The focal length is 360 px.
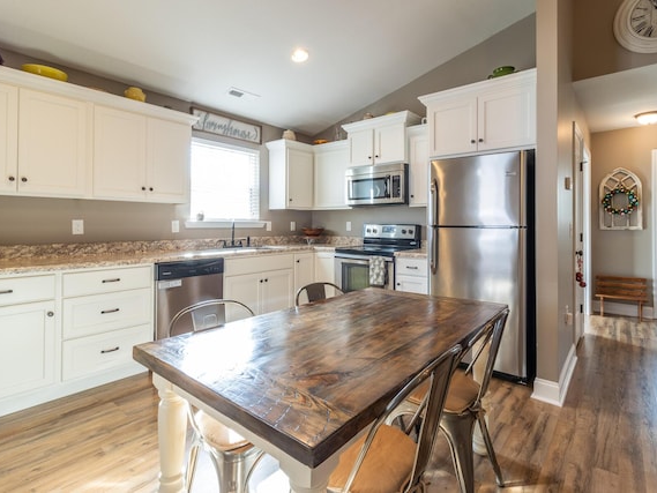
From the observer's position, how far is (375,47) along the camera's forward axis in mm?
3404

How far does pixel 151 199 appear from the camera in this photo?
3.08 m

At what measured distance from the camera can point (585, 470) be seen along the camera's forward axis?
5.70ft

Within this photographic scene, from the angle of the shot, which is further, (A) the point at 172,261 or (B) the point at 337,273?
(B) the point at 337,273

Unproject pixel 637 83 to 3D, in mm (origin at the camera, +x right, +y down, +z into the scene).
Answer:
(2627, -1383, 3069)

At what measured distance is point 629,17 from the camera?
2855 mm

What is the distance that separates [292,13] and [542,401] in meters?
3.35

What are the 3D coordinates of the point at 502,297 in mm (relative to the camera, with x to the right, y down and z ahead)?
(1295, 377, 2680)

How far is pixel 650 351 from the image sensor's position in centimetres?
333

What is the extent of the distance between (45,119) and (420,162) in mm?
3123

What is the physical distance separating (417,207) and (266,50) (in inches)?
84.1

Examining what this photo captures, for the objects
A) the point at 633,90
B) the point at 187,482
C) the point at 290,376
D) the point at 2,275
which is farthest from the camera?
the point at 633,90

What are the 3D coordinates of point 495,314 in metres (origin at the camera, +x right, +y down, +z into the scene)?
(0.76, 0.31, 1.63)

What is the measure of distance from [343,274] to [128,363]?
208 centimetres

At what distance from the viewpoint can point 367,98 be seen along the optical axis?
14.0 ft

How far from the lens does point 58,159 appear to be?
255cm

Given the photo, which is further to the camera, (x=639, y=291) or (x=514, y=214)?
(x=639, y=291)

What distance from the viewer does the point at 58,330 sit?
7.56ft

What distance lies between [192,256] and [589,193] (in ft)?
15.5

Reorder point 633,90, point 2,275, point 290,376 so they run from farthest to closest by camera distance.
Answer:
point 633,90 → point 2,275 → point 290,376

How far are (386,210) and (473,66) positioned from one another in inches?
68.1

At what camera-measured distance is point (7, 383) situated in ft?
6.98

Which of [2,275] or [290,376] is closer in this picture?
[290,376]
